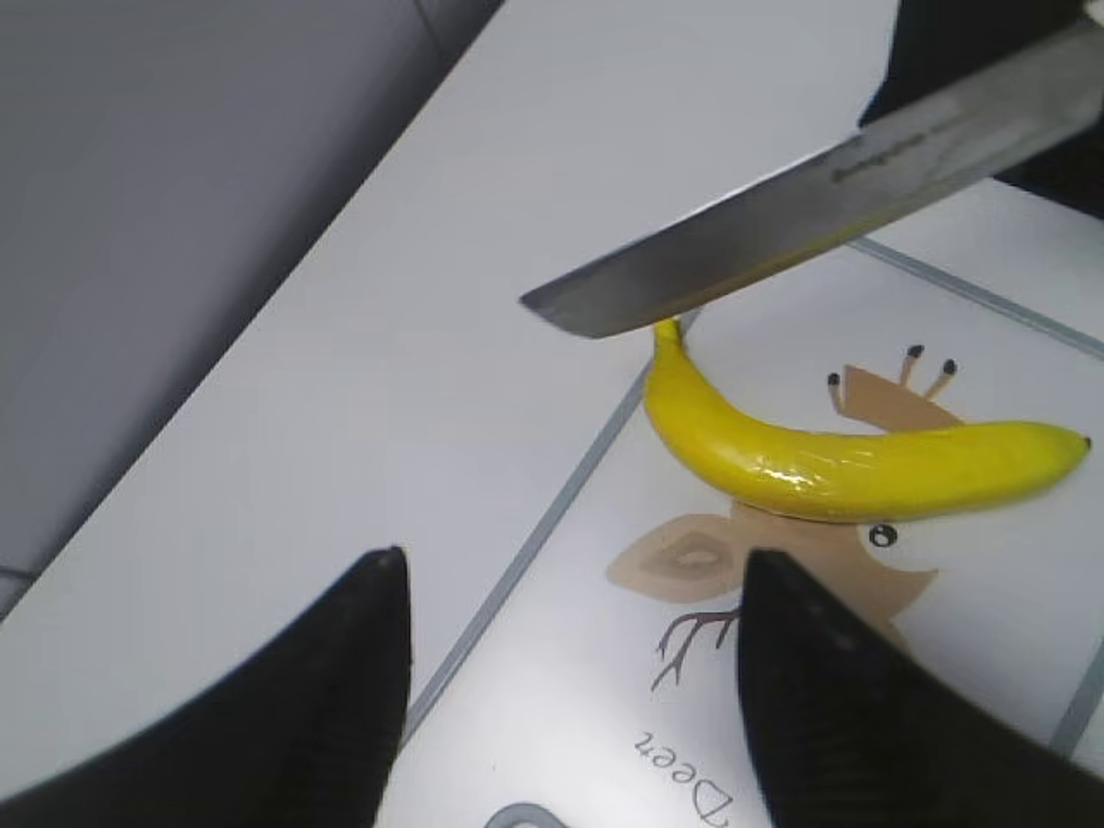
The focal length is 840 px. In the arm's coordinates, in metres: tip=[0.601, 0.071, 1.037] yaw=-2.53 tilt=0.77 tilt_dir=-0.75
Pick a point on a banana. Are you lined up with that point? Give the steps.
Banana: at (840, 478)
Going straight down, the gripper lands at: (682, 703)
Offset right in the image ≈ 0.069 m
Offset up in the image ≈ 0.083 m
Image right, in the arm's axes = (cos(yaw), sin(yaw)) = (cos(-2.53), sin(-2.53)) = (-0.819, -0.574)
Image up, in the arm's axes = (-sin(yaw), cos(yaw)) = (0.574, -0.819)
Move = offset right · image right + offset up · image up = 0.069 · (-0.819, -0.574) + 0.083 · (0.574, -0.819) = (-0.009, -0.108) m
New position = tip + move = (0.601, 0.071) + (-0.009, -0.108) = (0.592, -0.037) m
Distance to move = √((-0.009)² + (-0.108)²) = 0.108 m
Lined up (within 0.02 m)? 0.108 ≥ 0.02, so no
